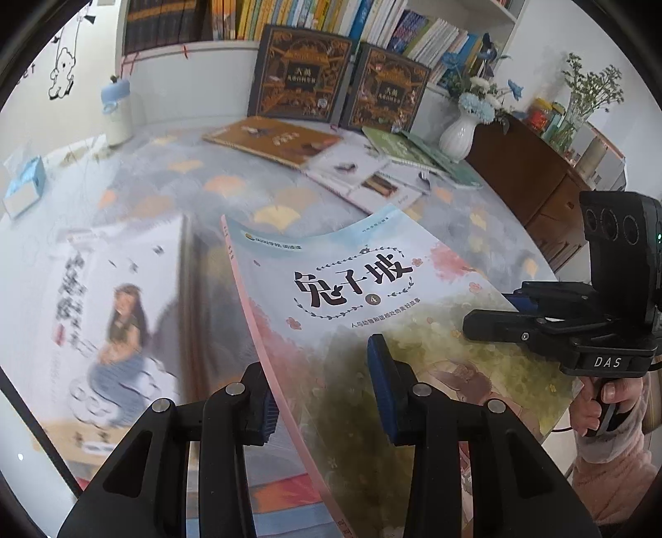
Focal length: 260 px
[request] I want the depth gap: how far behind the pale blue paperback seen at (352, 290) is the white vase seen at (459, 133)?
[reply] 39.9 centimeters more distance.
[request] What is the depth value of the surface at (464, 103)?
[reply] The depth is 48.2 centimeters.
[request] which one closer to camera, the surface at (464, 162) or the surface at (521, 390)?
[reply] The surface at (521, 390) is nearer the lens.
[request] How far is the surface at (271, 405) from me, looking through this camera?
[reply] About 7.9 centimeters.
[request] Depth estimate for the surface at (240, 417), please.
[reply] The depth is 6.9 centimeters.
[request] I want to know how far the white vase seen at (459, 133) is from the surface at (521, 390).
[reply] I'd say 70.0 centimeters.
